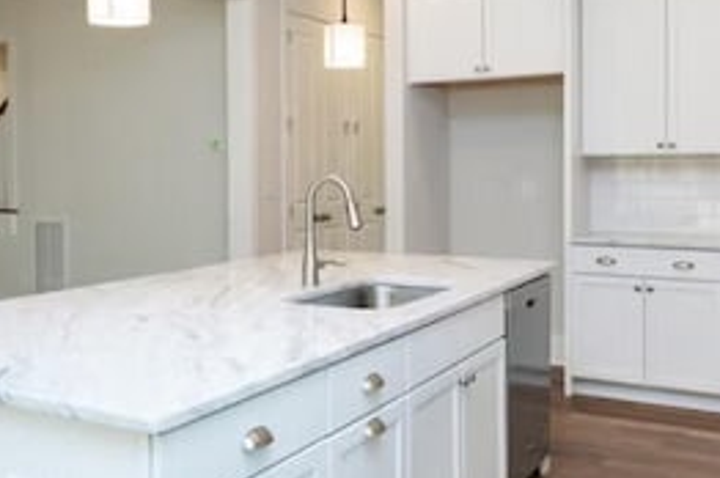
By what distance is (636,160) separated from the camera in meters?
5.52

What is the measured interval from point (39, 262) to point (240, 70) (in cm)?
261

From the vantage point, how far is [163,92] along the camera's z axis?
647 cm

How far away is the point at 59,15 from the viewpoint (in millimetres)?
6837

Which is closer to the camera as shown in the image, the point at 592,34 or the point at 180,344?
the point at 180,344

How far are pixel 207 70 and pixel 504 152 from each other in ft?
7.05

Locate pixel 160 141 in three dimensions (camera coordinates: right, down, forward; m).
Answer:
(-1.50, -0.73, 6.51)

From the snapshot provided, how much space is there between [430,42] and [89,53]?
290cm

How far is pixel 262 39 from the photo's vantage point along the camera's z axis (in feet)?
19.3

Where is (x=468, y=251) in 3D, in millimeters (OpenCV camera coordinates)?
(689, 68, 6114)

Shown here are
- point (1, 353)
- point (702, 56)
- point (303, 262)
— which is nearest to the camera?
point (1, 353)

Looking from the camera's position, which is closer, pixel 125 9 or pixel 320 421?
pixel 320 421

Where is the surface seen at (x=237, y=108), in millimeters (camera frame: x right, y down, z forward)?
(-825, -872, 5835)

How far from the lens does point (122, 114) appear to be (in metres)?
6.67

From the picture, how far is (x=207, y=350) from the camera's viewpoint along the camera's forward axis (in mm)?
2011

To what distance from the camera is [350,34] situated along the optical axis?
363 cm

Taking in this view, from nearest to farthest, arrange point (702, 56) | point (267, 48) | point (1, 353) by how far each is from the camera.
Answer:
point (1, 353), point (702, 56), point (267, 48)

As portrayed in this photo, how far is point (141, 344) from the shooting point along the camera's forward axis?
204cm

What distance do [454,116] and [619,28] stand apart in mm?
1259

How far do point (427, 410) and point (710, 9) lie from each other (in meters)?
3.32

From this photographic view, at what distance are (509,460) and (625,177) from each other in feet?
8.69

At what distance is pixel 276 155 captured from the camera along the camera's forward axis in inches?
239
